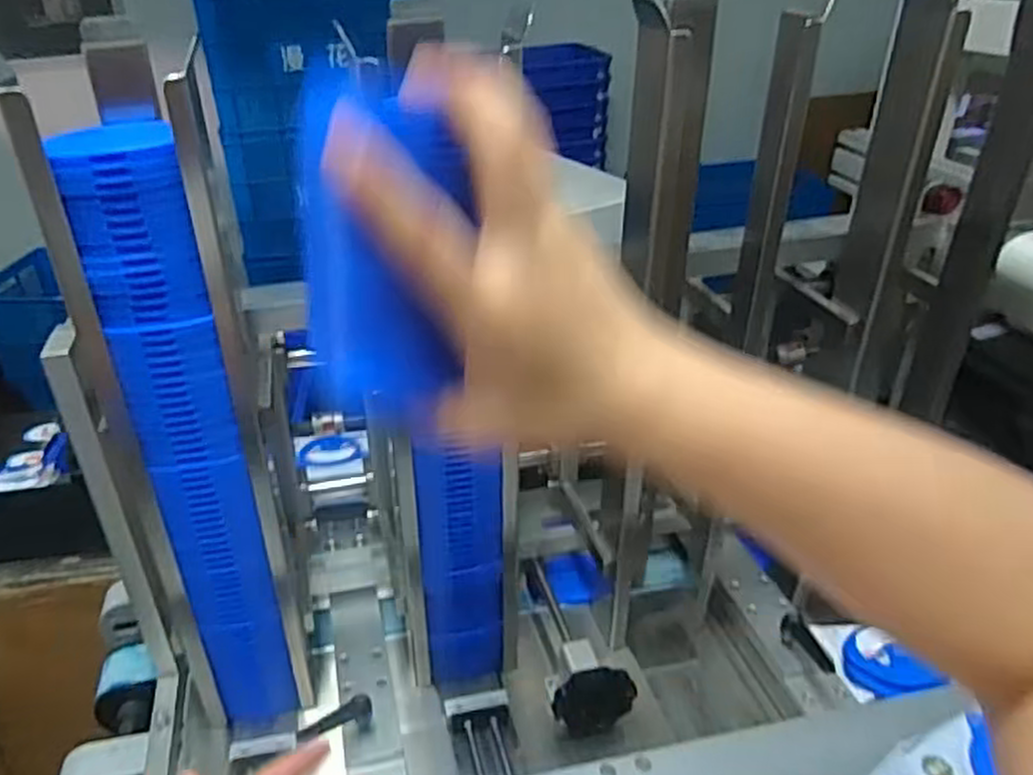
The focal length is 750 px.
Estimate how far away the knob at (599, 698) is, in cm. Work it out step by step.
Endpoints: (551, 702), (634, 702)
Actual span ~ 7.5 cm
Span in pixels = 634 - 551 = 83 px
Distance = focal length * actual span / span in pixels = 750 * 7.5 / 83 = 67.8 cm
